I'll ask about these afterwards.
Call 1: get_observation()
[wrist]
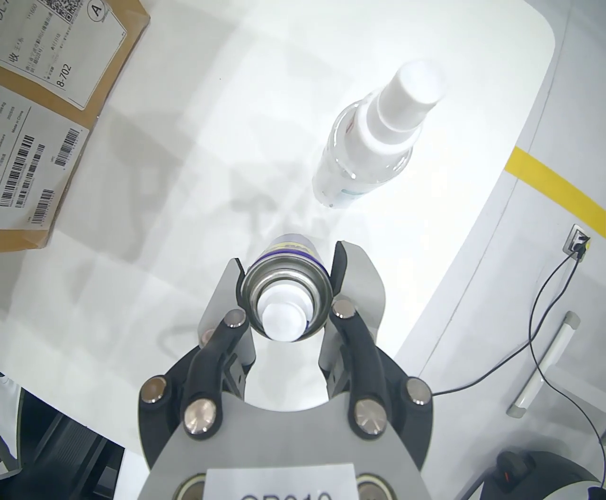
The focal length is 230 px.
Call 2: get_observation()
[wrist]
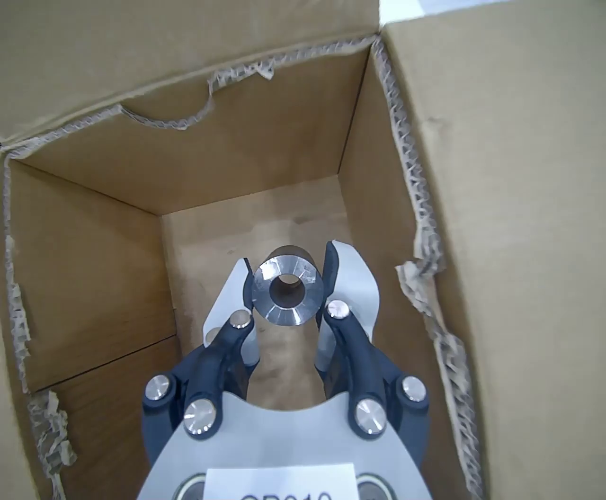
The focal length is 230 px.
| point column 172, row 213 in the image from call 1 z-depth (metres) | 0.20 |
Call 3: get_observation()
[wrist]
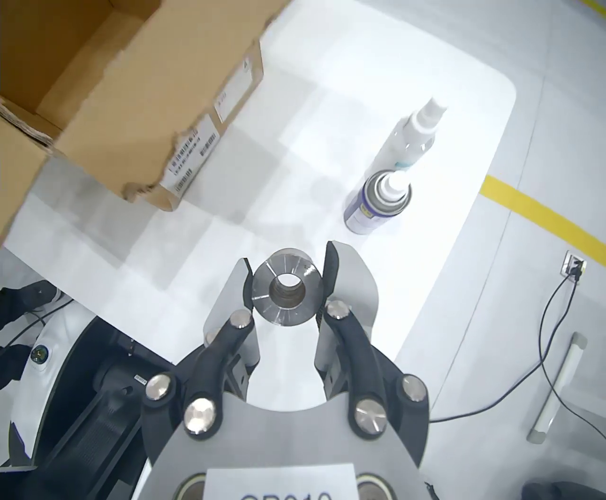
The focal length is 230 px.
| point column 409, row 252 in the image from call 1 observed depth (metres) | 0.21 |
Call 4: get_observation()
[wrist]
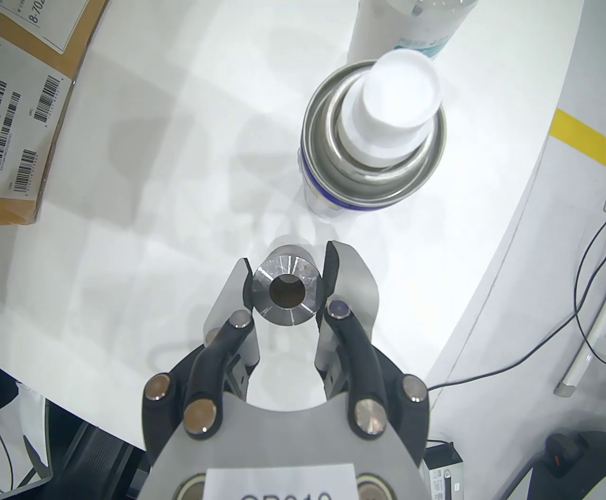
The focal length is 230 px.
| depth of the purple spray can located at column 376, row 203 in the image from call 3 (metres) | 0.20 |
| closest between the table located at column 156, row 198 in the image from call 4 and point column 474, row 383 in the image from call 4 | table located at column 156, row 198 in the image from call 4 |
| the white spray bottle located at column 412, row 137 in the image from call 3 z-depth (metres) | 0.20 |
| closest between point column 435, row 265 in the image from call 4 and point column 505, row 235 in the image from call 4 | point column 435, row 265 in the image from call 4 |
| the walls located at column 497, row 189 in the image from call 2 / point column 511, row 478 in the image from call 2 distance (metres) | 0.14 |
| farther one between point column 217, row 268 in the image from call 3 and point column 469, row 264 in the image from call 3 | point column 469, row 264 in the image from call 3 |
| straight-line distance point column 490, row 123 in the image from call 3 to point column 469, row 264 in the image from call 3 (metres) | 0.72 |
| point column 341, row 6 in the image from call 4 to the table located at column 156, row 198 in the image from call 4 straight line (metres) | 0.19 |
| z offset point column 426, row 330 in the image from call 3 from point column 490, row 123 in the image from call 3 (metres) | 0.51 |
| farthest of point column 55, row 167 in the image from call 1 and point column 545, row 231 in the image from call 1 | point column 545, row 231 in the image from call 1 |
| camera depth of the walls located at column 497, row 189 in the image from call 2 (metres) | 0.11 |
